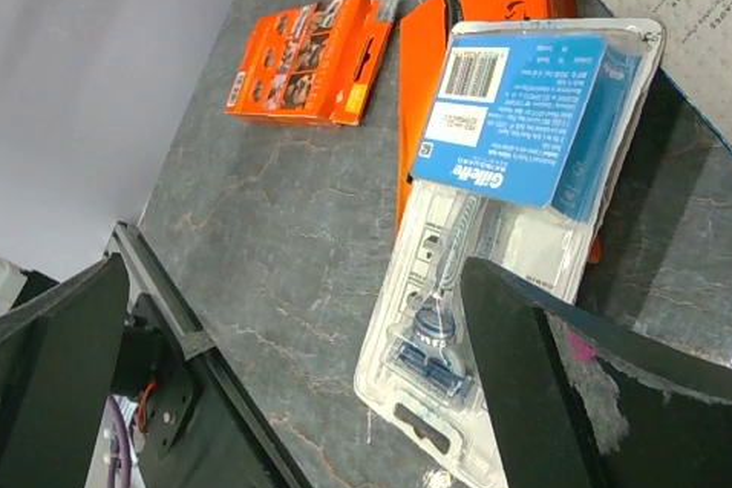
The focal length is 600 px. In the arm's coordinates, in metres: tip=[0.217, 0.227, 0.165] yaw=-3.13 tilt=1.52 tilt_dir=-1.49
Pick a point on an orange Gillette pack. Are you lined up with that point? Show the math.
Orange Gillette pack: at (313, 57)
Where the gripper would land if lowered straight down: (615, 386)
Error right in the picture ≈ -0.135 m
Error up in the picture ≈ 0.281 m
Picture right, in the arm's axes = (cos(yaw), sin(yaw)) = (cos(-3.13), sin(-3.13)) = (-1.000, -0.012)
Picture up, in the arm's axes = (-sin(yaw), cos(yaw)) = (0.012, -1.000)
Move = error right · picture right + error up · picture up = -0.135 · (-1.000, -0.012) + 0.281 · (0.012, -1.000) = (0.138, -0.279) m
New position = tip + move = (0.217, 0.227) + (0.138, -0.279) = (0.355, -0.052) m
Distance to move = √(0.138² + (-0.279)²) = 0.311 m
Lined up (within 0.02 m)? 0.311 ≥ 0.02, so no
